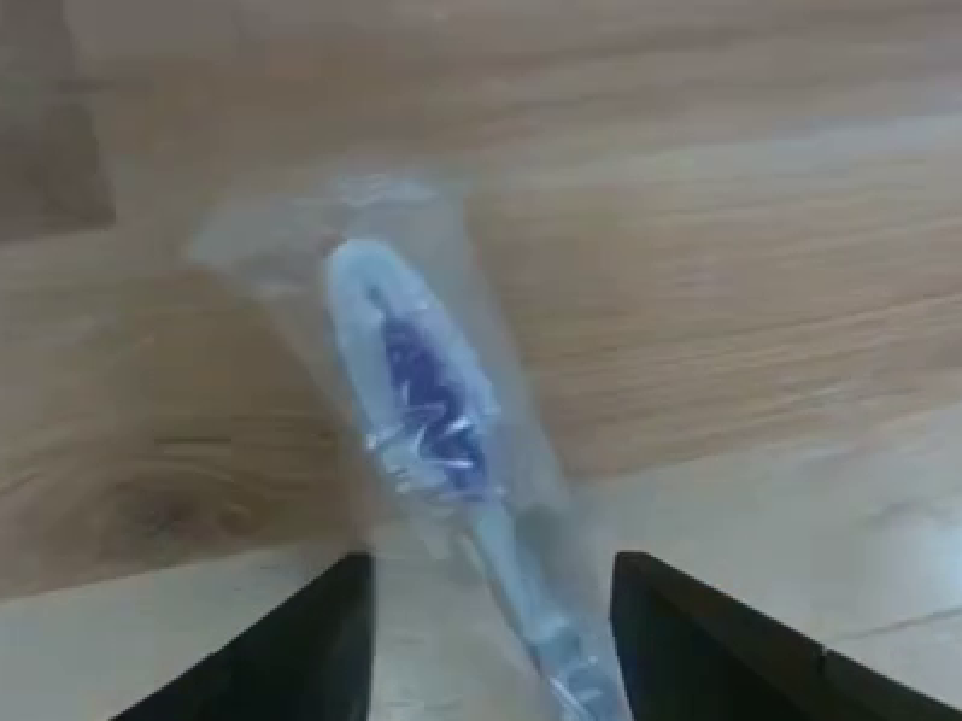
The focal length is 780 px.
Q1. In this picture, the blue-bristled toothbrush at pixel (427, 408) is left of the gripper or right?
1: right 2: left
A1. 2

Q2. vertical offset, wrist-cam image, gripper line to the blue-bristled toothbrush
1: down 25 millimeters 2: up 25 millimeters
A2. 2

